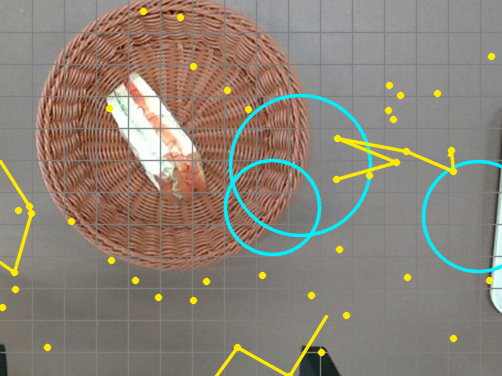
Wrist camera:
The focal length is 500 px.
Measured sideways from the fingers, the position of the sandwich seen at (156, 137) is 2.2 cm to the left.
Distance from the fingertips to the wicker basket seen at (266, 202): 40.4 cm.
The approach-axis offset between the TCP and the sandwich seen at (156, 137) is 33.1 cm.
